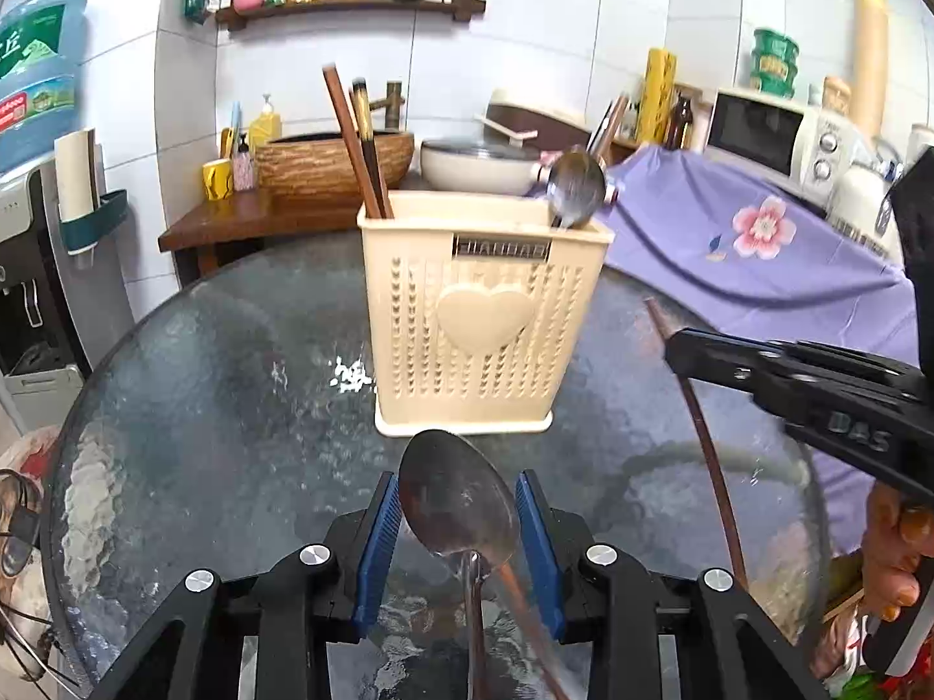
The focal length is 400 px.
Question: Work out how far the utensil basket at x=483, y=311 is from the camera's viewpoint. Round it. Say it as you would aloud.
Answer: Nine inches.

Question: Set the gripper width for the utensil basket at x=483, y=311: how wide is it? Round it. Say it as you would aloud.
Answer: Five inches.

